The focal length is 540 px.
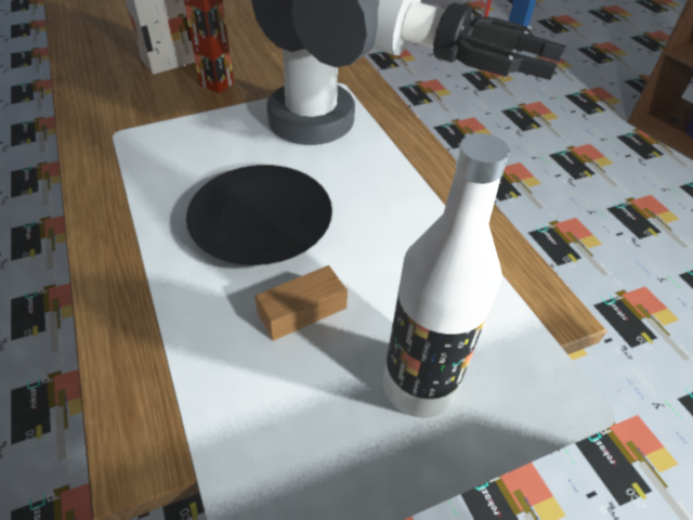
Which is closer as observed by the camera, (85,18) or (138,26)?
(138,26)

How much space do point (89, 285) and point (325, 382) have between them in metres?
0.315

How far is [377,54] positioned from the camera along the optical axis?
7.728ft

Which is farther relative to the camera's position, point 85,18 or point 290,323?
point 85,18

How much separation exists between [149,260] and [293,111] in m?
0.327

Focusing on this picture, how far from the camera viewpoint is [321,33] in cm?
64.6

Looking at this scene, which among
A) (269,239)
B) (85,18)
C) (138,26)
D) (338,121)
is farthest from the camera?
(85,18)

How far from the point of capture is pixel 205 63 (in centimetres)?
89.7

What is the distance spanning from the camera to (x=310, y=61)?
75.7 cm

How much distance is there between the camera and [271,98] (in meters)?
0.856

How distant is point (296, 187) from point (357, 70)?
0.354 metres

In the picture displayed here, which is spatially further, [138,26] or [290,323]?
[138,26]

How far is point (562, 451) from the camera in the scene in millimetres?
1204

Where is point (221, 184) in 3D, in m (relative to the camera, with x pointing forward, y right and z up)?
(0.746, -0.176, 0.106)

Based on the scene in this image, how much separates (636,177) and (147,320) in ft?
5.743

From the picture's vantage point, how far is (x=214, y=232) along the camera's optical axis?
69.1cm

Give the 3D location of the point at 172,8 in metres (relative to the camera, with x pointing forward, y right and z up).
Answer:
(0.908, -0.299, 0.433)

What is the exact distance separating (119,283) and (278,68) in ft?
1.762

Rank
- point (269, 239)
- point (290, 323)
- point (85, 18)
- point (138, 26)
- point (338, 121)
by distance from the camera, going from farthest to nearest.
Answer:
point (85, 18) → point (138, 26) → point (338, 121) → point (269, 239) → point (290, 323)

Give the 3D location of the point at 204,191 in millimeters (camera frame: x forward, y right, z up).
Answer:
(732, -197, 95)

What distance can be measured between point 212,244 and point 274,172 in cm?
15.6

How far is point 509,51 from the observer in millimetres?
594

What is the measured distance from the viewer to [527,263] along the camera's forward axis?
2.250ft
